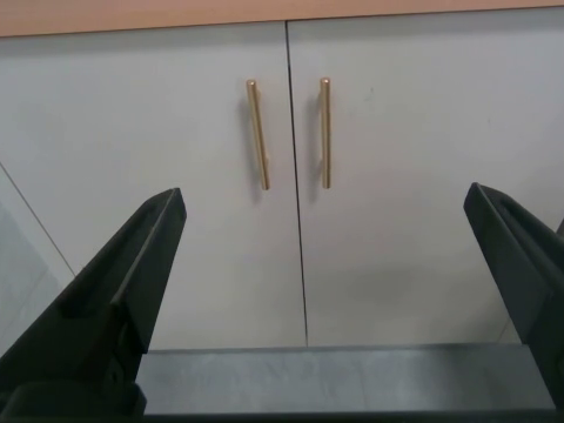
* **deeper of the spot at (131, 158) and the spot at (343, 55):** The spot at (131, 158).
* **front-most of the spot at (103, 27), the spot at (102, 181):** The spot at (103, 27).
* **more distant: the spot at (375, 166) or the spot at (187, 303):** The spot at (187, 303).
* **lens-to-spot at (316, 109) distance:** 0.408 metres.
* **the spot at (316, 109) to the spot at (187, 303) dist:** 0.413 metres.
